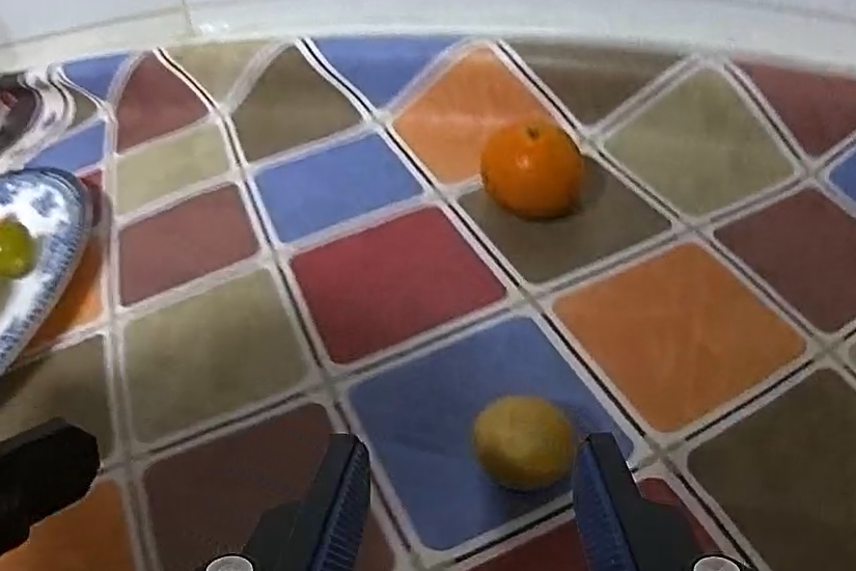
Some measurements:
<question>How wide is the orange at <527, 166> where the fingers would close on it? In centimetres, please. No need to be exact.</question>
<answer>My estimate is 4 cm.</answer>
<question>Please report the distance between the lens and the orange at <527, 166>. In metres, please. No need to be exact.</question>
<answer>The orange at <527, 166> sits about 0.25 m away.</answer>
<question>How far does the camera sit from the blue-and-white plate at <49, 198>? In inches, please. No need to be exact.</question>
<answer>The depth is 12 in.</answer>
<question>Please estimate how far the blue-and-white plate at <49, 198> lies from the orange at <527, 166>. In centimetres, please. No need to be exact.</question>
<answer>27 cm or so.</answer>
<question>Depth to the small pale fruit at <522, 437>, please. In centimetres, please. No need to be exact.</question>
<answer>Somewhere near 17 cm.</answer>
